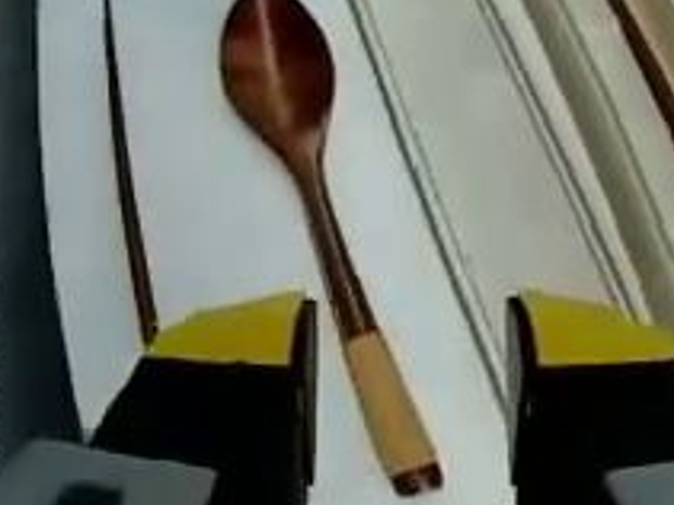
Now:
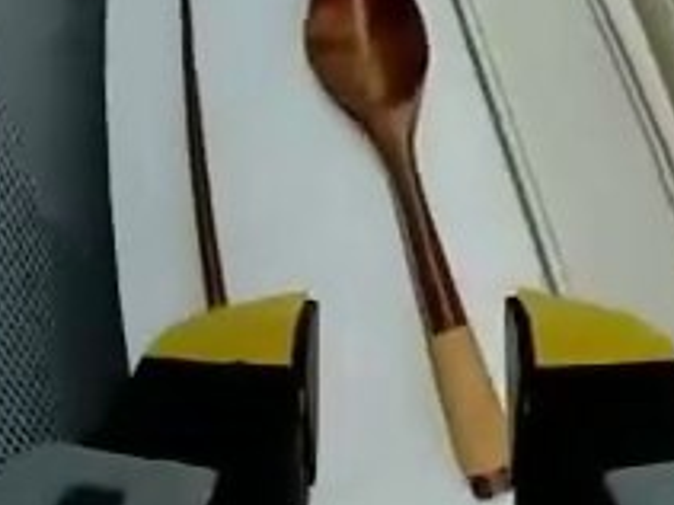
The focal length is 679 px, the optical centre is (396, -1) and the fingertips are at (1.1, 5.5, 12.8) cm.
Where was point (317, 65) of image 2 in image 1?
[233, 94]
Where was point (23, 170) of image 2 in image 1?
out of view
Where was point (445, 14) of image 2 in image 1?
[351, 42]
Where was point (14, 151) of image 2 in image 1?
out of view
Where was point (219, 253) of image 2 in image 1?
[147, 272]
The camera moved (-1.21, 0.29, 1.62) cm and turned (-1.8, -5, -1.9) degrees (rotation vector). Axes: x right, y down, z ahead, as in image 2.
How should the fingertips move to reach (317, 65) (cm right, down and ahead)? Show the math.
Same point in image 1: (233, 94)
Lens distortion: too large to triangulate
Depth by eye: about 22.3 cm
Right of the camera = (x - centre x) * depth / focal length = (317 - 396) * 22.3 / 679 = -2.6 cm
Down from the camera = (y - centre y) * depth / focal length = (65 - (-1)) * 22.3 / 679 = 2.2 cm
From the fingertips = (right, down, depth) - fingertips = (-2.6, 2.2, 22.3) - (1.1, 5.5, 12.8) = (-3.7, -3.3, 9.5) cm
Between the fingers? no
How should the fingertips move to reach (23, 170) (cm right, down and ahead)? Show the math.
Same point in image 1: out of view, so can't triangulate
Depth by eye: about 18.7 cm
Right of the camera: about -11.8 cm
Down from the camera: about 5.4 cm
From the fingertips = (right, down, depth) - fingertips = (-11.8, 5.4, 18.7) - (1.1, 5.5, 12.8) = (-12.9, -0.1, 5.9) cm
Between the fingers? no
